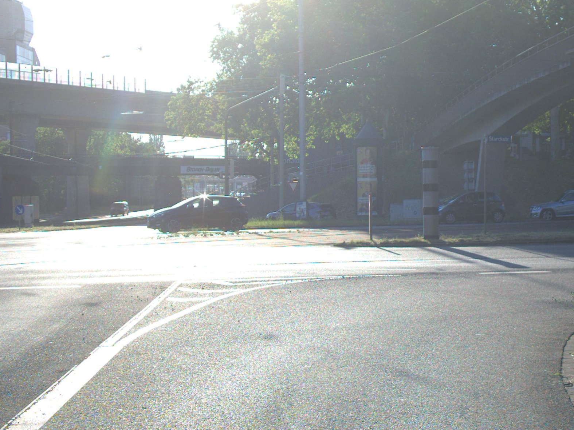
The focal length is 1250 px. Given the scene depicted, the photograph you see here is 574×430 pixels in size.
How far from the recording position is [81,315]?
15198 mm

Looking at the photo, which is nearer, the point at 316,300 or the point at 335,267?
the point at 316,300

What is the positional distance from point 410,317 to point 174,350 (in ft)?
13.2

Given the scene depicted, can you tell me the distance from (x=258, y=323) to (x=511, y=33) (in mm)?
67437

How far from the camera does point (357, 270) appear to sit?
75.5 feet

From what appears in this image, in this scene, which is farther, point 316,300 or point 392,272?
point 392,272

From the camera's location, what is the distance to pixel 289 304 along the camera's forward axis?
1668 cm

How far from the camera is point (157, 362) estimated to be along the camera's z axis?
10940 millimetres

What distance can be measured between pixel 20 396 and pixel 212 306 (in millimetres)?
7081

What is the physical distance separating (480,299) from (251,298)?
3234 mm

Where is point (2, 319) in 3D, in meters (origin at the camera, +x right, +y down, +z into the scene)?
(-3.40, 1.25, 15.00)

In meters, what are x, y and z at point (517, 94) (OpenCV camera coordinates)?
(11.41, -5.94, 61.71)

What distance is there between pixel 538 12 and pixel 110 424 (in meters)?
70.7

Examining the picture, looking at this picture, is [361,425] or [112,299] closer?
[361,425]

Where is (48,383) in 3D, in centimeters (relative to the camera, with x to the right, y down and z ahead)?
(-188, 133, 986)

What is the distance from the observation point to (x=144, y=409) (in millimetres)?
8696

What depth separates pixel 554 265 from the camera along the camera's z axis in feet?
79.9

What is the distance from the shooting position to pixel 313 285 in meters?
19.7

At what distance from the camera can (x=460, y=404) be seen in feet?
29.5

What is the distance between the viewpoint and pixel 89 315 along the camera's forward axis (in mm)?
15217

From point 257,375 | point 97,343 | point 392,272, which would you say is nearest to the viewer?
point 257,375

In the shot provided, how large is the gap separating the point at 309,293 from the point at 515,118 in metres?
49.0

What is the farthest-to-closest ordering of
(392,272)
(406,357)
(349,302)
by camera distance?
(392,272) → (349,302) → (406,357)
